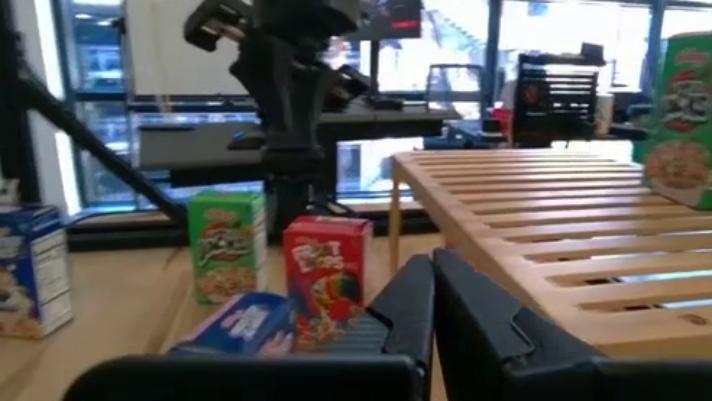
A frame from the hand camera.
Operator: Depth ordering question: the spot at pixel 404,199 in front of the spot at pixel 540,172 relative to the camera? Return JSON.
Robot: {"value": false}
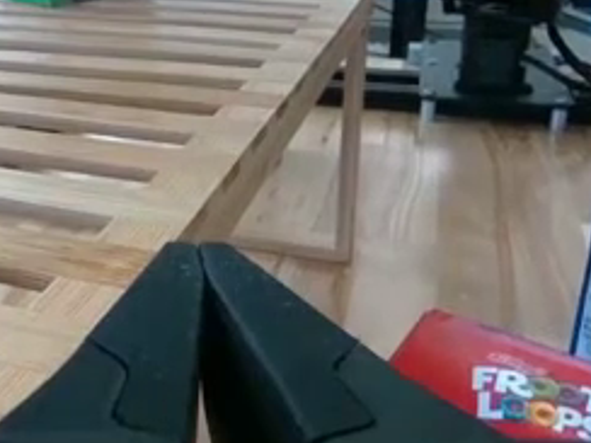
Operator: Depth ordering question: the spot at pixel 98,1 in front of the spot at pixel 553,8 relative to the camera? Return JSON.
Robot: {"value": true}
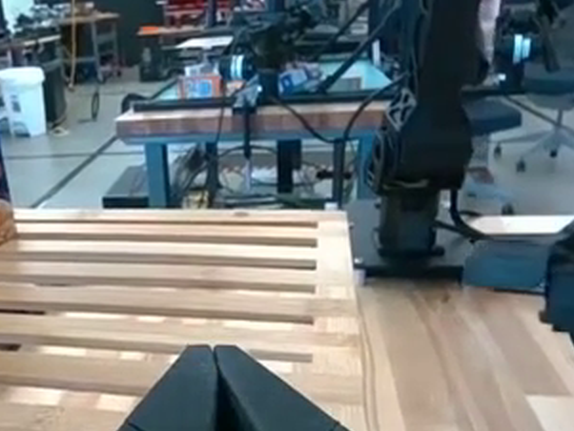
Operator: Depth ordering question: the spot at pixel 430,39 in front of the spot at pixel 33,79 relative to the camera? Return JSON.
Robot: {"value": true}
